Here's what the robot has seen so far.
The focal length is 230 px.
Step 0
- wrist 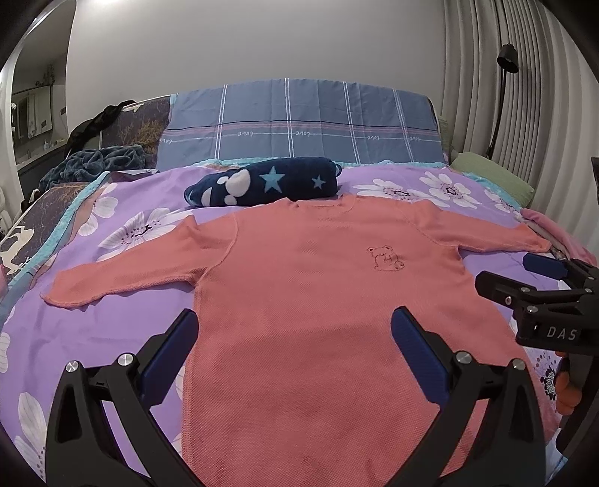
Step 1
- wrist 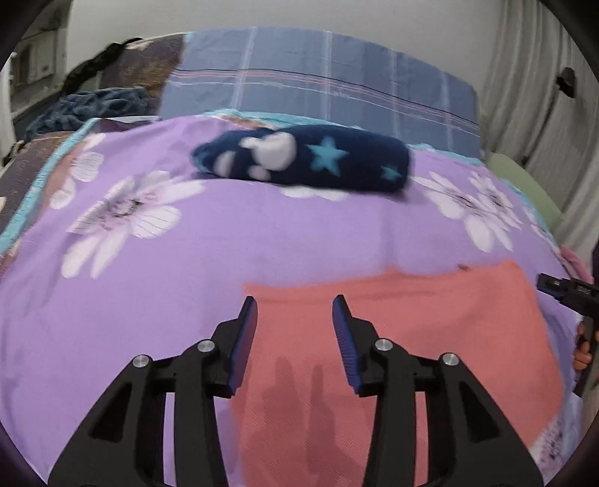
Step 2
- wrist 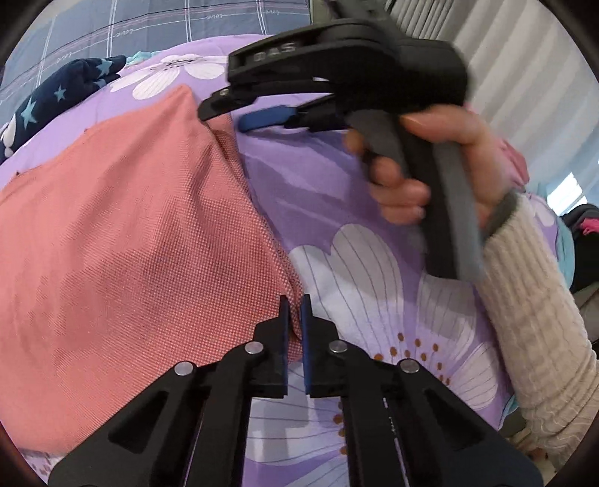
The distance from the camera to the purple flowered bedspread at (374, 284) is 145 mm.
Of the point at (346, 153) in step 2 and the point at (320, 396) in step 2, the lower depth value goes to the point at (320, 396) in step 2.
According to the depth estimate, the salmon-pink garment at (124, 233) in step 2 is 118 mm from the camera.
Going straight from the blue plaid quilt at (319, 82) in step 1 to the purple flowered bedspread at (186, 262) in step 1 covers 808 mm.
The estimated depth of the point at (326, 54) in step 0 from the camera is 989 mm.
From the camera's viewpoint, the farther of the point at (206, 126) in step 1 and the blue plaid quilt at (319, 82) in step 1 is the blue plaid quilt at (319, 82) in step 1.
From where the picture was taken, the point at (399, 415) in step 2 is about 52 mm away.
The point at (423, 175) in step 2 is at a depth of 104 mm.
